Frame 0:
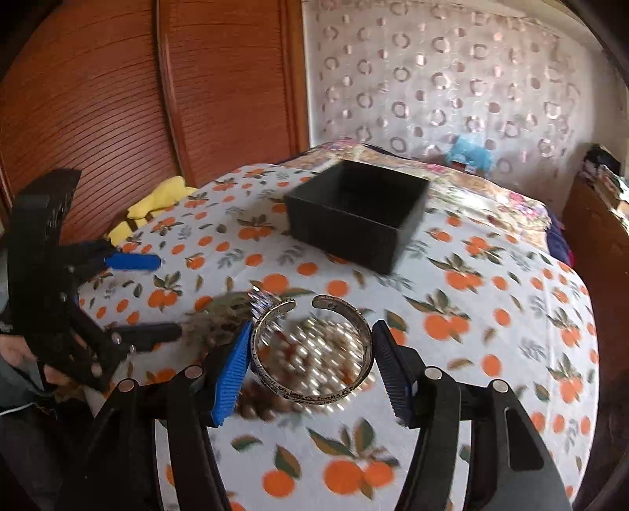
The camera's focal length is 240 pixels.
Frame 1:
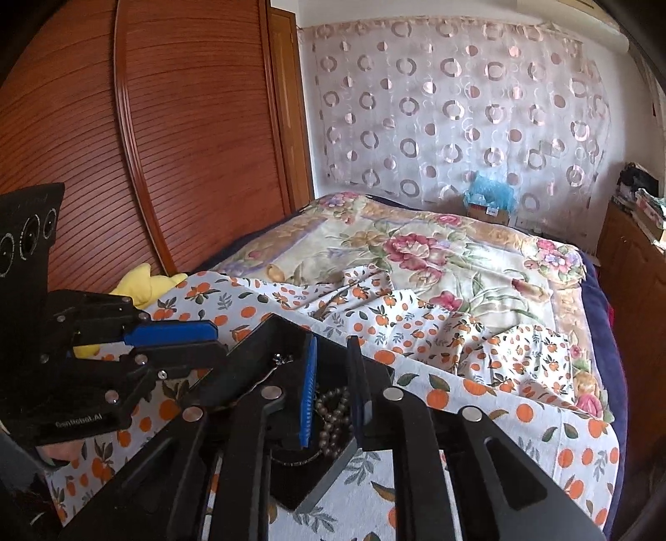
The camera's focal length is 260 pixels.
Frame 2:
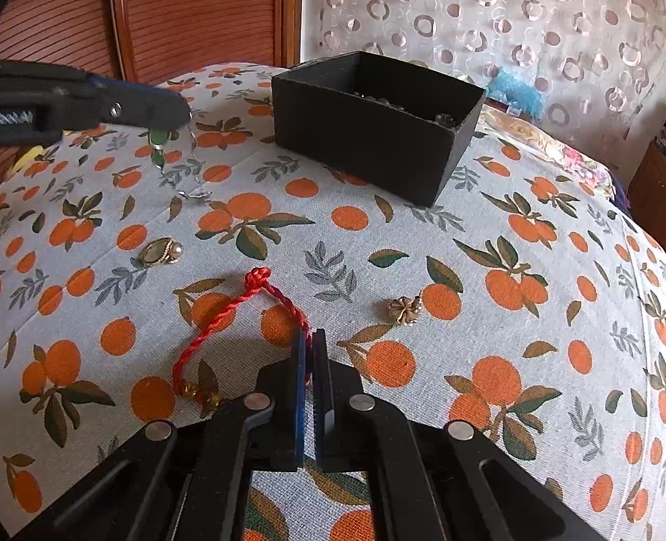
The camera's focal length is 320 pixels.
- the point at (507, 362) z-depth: 132 millimetres
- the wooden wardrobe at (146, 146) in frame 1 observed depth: 596 millimetres
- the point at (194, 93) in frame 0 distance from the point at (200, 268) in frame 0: 867 millimetres
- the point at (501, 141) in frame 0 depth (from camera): 1270 millimetres
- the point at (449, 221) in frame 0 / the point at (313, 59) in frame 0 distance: 2298 millimetres
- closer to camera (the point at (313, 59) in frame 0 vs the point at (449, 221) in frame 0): The point at (449, 221) in frame 0
